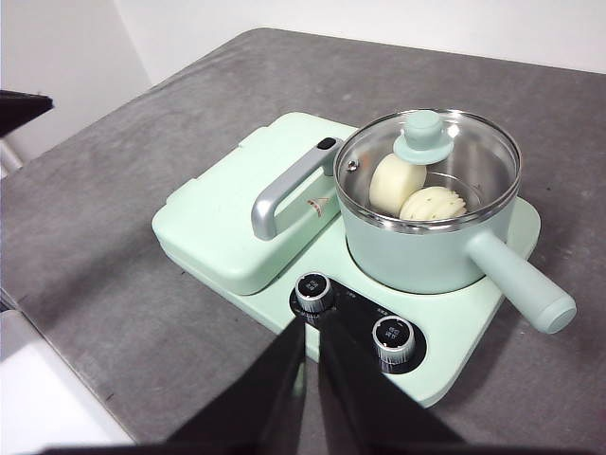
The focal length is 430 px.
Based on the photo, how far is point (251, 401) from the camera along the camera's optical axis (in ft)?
0.254

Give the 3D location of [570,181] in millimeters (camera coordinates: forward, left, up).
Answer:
(520, -315, 54)

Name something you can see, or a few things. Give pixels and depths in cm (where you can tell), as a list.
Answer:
- flat mint-green lidded griddle (238, 203): 46.3 cm
- dark grey bench (115, 246): 58.6 cm
- curved silver handle (285, 188): 41.3 cm
- knobbed glass lid (423, 136)
- small steamer (431, 227): 32.6 cm
- smooth rounded bun (397, 183): 39.1 cm

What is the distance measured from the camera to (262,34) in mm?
1032

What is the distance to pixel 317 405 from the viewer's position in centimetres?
38.7

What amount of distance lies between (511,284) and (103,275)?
477mm

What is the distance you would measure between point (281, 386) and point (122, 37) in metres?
1.651

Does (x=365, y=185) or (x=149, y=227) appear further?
(x=149, y=227)

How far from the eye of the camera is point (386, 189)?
394 mm

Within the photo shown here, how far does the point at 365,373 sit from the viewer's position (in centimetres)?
8.7

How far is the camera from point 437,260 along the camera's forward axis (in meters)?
0.348

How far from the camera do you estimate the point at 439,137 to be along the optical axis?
35.3cm

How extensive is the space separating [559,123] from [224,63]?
678 mm

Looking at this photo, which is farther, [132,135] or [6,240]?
[132,135]

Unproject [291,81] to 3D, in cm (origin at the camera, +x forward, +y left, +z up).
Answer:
(83.5, 3.8, 28.1)

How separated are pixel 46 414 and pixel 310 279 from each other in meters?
0.300

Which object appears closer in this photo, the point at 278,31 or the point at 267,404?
the point at 267,404

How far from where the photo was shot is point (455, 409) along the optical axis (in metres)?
0.365
